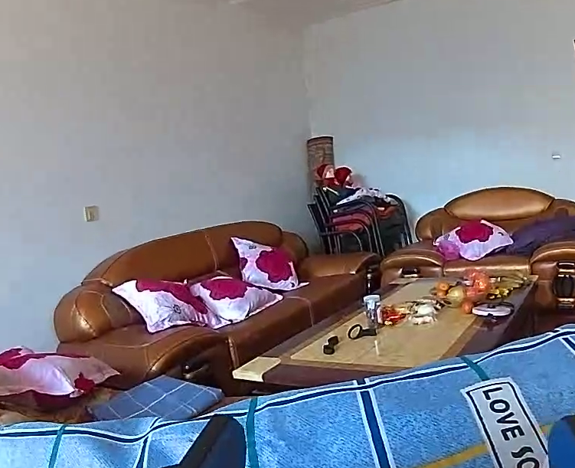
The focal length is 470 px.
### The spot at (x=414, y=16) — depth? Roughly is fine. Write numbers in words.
Four hundred eight centimetres.

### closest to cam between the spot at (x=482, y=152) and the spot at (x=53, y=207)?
The spot at (x=53, y=207).

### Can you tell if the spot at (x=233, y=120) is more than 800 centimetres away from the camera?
No.

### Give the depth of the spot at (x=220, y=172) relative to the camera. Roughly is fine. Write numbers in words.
Three hundred sixty-three centimetres.

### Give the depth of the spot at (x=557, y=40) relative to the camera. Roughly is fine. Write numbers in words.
Three hundred forty centimetres.

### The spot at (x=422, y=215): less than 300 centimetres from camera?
No.

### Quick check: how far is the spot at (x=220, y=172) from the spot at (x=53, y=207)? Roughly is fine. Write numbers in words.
One hundred forty-four centimetres.

